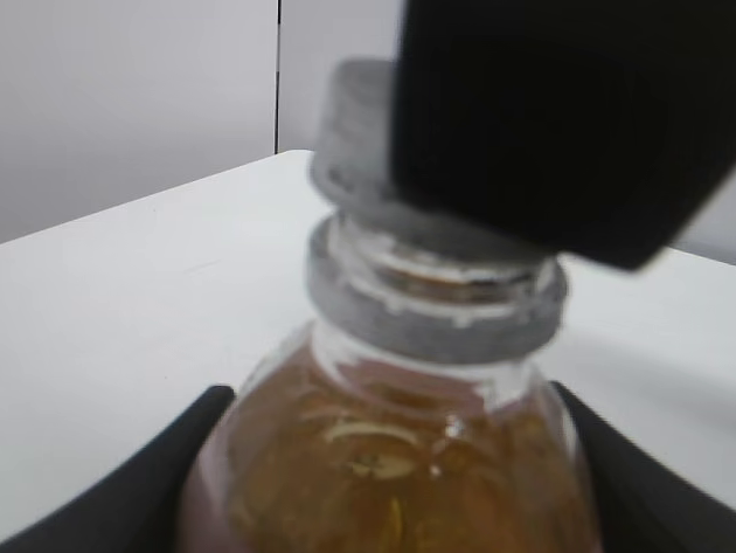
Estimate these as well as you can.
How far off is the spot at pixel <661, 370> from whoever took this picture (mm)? Estimated at 335 mm.
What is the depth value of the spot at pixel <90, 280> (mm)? It's about 360 mm away.
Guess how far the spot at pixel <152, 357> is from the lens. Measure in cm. Close to 30.7 cm.
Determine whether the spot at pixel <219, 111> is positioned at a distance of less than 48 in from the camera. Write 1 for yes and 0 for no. 1
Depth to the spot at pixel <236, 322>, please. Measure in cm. Looks like 34.6 cm.
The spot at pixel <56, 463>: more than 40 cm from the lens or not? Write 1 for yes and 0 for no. 0
